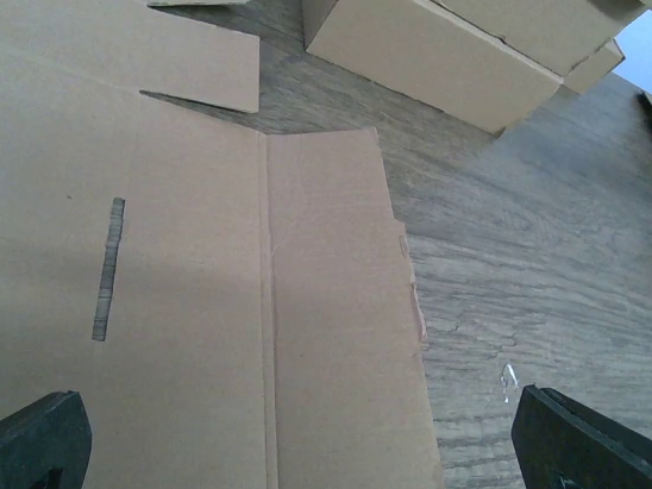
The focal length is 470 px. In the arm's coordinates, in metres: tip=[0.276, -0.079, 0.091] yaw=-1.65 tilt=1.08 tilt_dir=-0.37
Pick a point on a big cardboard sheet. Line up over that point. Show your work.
Big cardboard sheet: pixel (23, 6)
Spot straight below the gripper: (189, 467)
Gap right in the picture: about -0.102 m
Gap up in the picture: about 0.184 m
Picture right, in the arm's axes = (cos(yaw), sin(yaw)) = (cos(-1.65), sin(-1.65)) = (-0.079, -0.997)
Picture up, in the arm's axes = (-sin(yaw), cos(yaw)) = (0.997, -0.079)
Move = gap right * picture right + gap up * picture up = -0.102 * (-0.079, -0.997) + 0.184 * (0.997, -0.079) = (0.192, 0.087) m
New position = tip + move = (0.276, -0.079) + (0.192, 0.087) = (0.468, 0.008) m
Length of the move = sqrt(0.192^2 + 0.087^2) = 0.211 m
Lined up before moving (within 0.02 m)? 0.211 >= 0.02, so no
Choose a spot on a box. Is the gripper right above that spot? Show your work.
Box: pixel (369, 25)
Spot straight below the gripper: (189, 467)
Gap right in the picture: about 0.072 m
Gap up in the picture: about 0.248 m
Picture right, in the arm's axes = (cos(yaw), sin(yaw)) = (cos(-1.65), sin(-1.65)) = (-0.079, -0.997)
Picture up, in the arm's axes = (-sin(yaw), cos(yaw)) = (0.997, -0.079)
Move = gap right * picture right + gap up * picture up = 0.072 * (-0.079, -0.997) + 0.248 * (0.997, -0.079) = (0.242, -0.091) m
New position = tip + move = (0.276, -0.079) + (0.242, -0.091) = (0.518, -0.170) m
Length of the move = sqrt(0.242^2 + (-0.091)^2) = 0.259 m
Lined up (within 0.02 m)? 0.259 >= 0.02, so no
